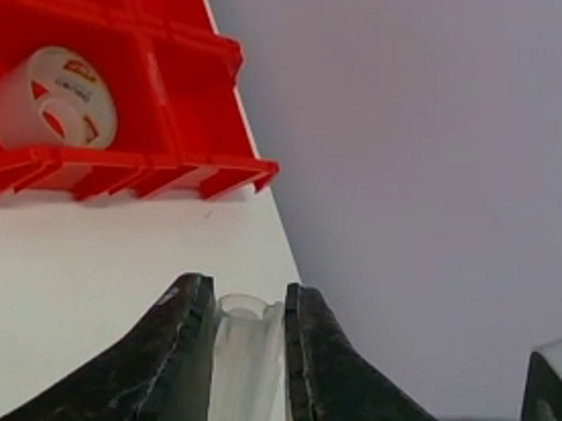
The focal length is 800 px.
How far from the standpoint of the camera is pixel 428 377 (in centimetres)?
80.5

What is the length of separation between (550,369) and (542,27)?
59.5cm

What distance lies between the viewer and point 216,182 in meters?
0.71

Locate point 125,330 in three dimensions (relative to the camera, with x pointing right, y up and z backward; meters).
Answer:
(-0.116, -0.090, -0.598)

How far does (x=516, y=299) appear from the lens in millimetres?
760

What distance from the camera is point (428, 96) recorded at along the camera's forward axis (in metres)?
0.80

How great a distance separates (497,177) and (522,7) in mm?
163

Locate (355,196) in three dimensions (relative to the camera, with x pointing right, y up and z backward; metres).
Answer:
(0.078, 0.015, -0.846)

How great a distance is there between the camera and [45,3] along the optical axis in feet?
1.77

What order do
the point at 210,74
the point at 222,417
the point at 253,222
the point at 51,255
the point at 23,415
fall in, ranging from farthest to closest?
the point at 253,222, the point at 210,74, the point at 51,255, the point at 222,417, the point at 23,415

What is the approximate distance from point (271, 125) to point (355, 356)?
2.639ft

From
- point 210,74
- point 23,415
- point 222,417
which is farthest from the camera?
point 210,74

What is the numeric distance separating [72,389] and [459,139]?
72.9 cm

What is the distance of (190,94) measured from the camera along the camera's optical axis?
767 millimetres

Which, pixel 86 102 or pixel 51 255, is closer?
pixel 51 255

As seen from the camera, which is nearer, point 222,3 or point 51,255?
point 51,255

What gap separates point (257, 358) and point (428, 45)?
0.70 meters

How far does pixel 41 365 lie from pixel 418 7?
51.3cm

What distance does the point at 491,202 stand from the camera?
77.1cm

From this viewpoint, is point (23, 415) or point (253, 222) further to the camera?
point (253, 222)

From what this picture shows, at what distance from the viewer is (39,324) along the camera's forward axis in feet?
1.75

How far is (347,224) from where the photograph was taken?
2.794 ft

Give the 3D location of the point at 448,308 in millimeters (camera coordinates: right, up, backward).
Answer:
(167, -97, -793)
